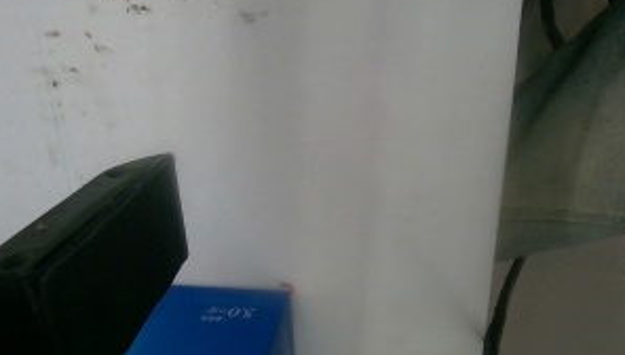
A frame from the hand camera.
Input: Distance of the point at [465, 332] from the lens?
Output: 13.0 inches
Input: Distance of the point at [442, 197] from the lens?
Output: 11.7 inches
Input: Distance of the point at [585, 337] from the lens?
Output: 39.8 inches
